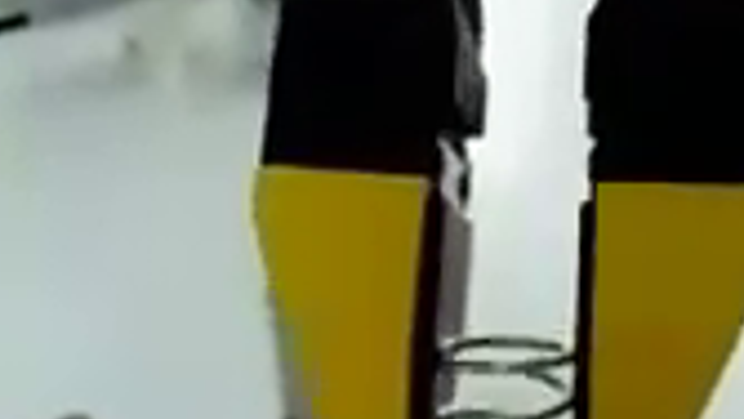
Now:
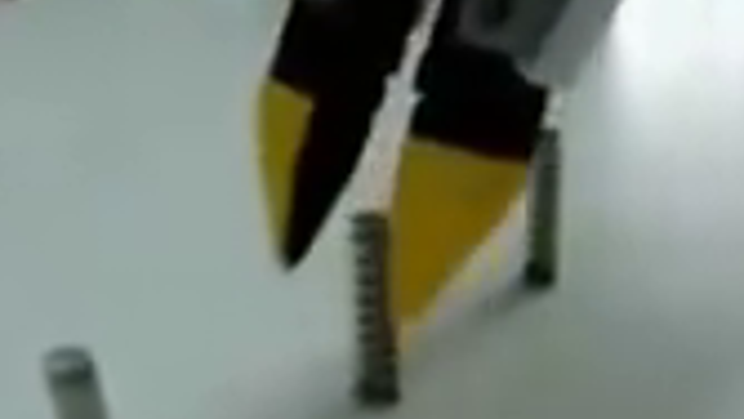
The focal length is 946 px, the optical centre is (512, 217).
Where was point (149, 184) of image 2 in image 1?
out of view
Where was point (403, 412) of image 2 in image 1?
out of view
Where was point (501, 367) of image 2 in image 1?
out of view
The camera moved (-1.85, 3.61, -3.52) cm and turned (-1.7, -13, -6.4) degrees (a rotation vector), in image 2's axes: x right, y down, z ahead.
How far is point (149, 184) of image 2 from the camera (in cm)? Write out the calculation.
In image 1: out of view, so can't triangulate
Depth ≈ 46.0 cm
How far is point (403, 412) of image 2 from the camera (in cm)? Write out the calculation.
In image 1: out of view, so can't triangulate
Depth ≈ 27.7 cm
